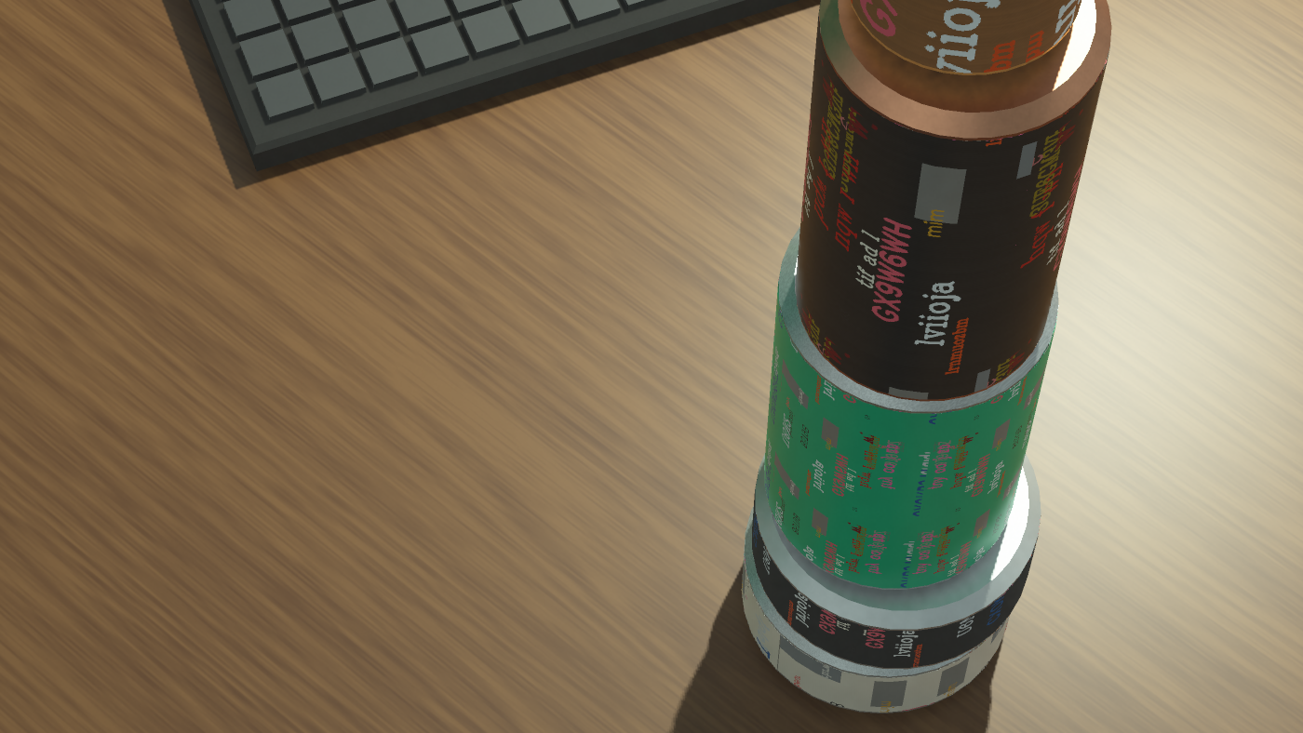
est. distance pixel (976, 366) to the can at (939, 206)	75mm
camera-nearest of the can at (939, 206) and pixel (754, 452)	the can at (939, 206)
pixel (900, 460) camera distance	742mm
